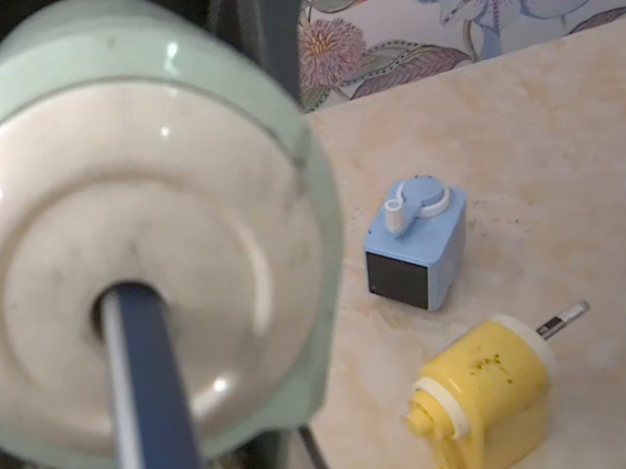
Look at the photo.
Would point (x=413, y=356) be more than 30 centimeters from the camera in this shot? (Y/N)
Y.

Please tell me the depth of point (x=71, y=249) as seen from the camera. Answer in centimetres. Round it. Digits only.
6

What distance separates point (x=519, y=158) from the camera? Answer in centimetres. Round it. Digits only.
66

